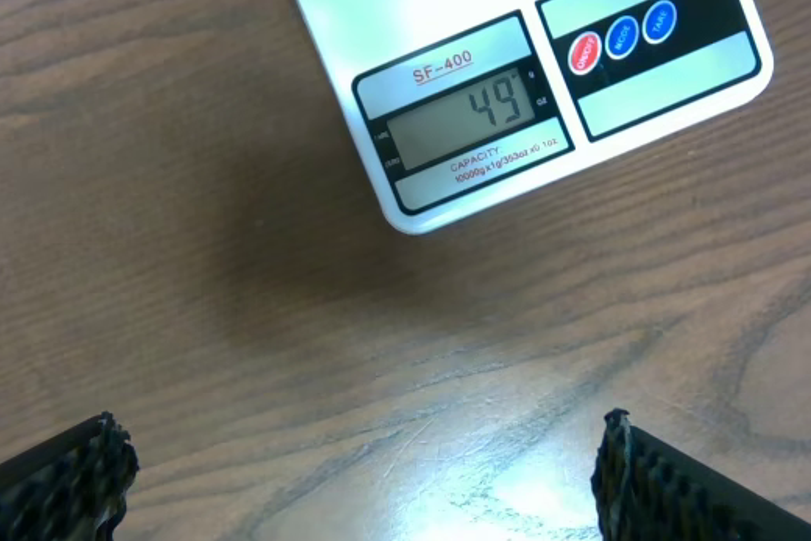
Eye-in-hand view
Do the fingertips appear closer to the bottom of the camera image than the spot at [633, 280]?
Yes.
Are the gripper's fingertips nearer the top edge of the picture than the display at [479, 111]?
No.
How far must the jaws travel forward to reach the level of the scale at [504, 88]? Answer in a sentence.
The forward offset of the scale from the gripper's fingertips along the gripper's pointing direction is 12.5 cm.
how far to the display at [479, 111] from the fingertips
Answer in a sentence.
From the end effector fingertips to the display at [479, 111] it is 13.6 cm.
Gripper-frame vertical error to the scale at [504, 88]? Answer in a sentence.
The TCP, moving up or down in the gripper's own frame to center on the scale at [504, 88], needs to go 5.2 cm up.
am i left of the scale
Yes
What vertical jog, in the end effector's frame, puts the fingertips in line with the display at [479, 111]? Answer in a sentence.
The up/down offset of the display at [479, 111] from the tool axis, in gripper coordinates, is 4.4 cm up.
